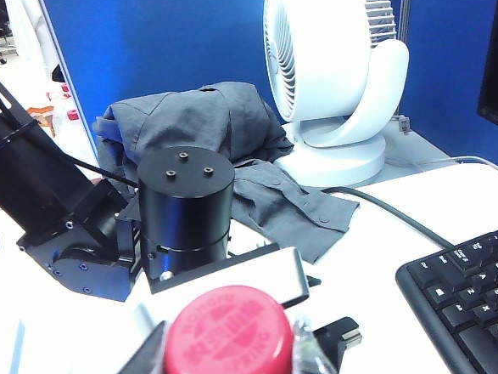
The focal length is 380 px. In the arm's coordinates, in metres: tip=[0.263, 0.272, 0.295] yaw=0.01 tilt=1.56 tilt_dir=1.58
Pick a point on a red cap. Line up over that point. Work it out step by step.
Red cap: pixel (232, 335)
Going straight down, the gripper lands at: (231, 326)
Error right in the picture ≈ 0.000 m
Error up in the picture ≈ -0.002 m
Picture right, in the arm's axes = (cos(yaw), sin(yaw)) = (cos(0.01), sin(0.01)) = (1.000, 0.010)
Picture up, in the arm's axes = (-sin(yaw), cos(yaw)) = (-0.010, 1.000)
Move = error right × picture right + error up × picture up = 0.000 × (1.000, 0.010) + (-0.002) × (-0.010, 1.000) = (0.000, -0.002) m
Goal = tip + move = (0.263, 0.272) + (0.000, -0.002) = (0.263, 0.270) m
Length of the move = √(0.000² + (-0.002)²) = 0.002 m
Lined up before moving (within 0.02 m)? 0.002 < 0.02, so yes
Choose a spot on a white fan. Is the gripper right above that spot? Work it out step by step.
White fan: pixel (337, 62)
Going straight down, the gripper lands at: (231, 326)
Error right in the picture ≈ 0.082 m
Error up in the picture ≈ 0.429 m
Picture right, in the arm's axes = (cos(yaw), sin(yaw)) = (cos(0.01), sin(0.01)) = (1.000, 0.010)
Picture up, in the arm's axes = (-sin(yaw), cos(yaw)) = (-0.010, 1.000)
Move = error right × picture right + error up × picture up = 0.082 × (1.000, 0.010) + 0.429 × (-0.010, 1.000) = (0.078, 0.430) m
Goal = tip + move = (0.263, 0.272) + (0.078, 0.430) = (0.341, 0.702) m
Length of the move = √(0.078² + 0.430²) = 0.437 m
Lined up (within 0.02 m)? 0.437 ≥ 0.02, so no
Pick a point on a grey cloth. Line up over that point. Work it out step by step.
Grey cloth: pixel (224, 118)
Going straight down, the gripper lands at: (231, 326)
Error right in the picture ≈ -0.066 m
Error up in the picture ≈ 0.410 m
Picture right, in the arm's axes = (cos(yaw), sin(yaw)) = (cos(0.01), sin(0.01)) = (1.000, 0.010)
Picture up, in the arm's axes = (-sin(yaw), cos(yaw)) = (-0.010, 1.000)
Move = error right × picture right + error up × picture up = -0.066 × (1.000, 0.010) + 0.410 × (-0.010, 1.000) = (-0.070, 0.409) m
Goal = tip + move = (0.263, 0.272) + (-0.070, 0.409) = (0.193, 0.681) m
Length of the move = √((-0.070)² + 0.409²) = 0.415 m
Lined up before moving (within 0.02 m)? 0.415 ≥ 0.02, so no
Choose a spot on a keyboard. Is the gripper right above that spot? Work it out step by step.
Keyboard: pixel (469, 292)
Going straight down, the gripper lands at: (231, 326)
Error right in the picture ≈ 0.169 m
Error up in the picture ≈ 0.176 m
Picture right, in the arm's axes = (cos(yaw), sin(yaw)) = (cos(0.01), sin(0.01)) = (1.000, 0.010)
Picture up, in the arm's axes = (-sin(yaw), cos(yaw)) = (-0.010, 1.000)
Move = error right × picture right + error up × picture up = 0.169 × (1.000, 0.010) + 0.176 × (-0.010, 1.000) = (0.167, 0.178) m
Goal = tip + move = (0.263, 0.272) + (0.167, 0.178) = (0.430, 0.450) m
Length of the move = √(0.167² + 0.178²) = 0.244 m
Lined up (within 0.02 m)? 0.244 ≥ 0.02, so no
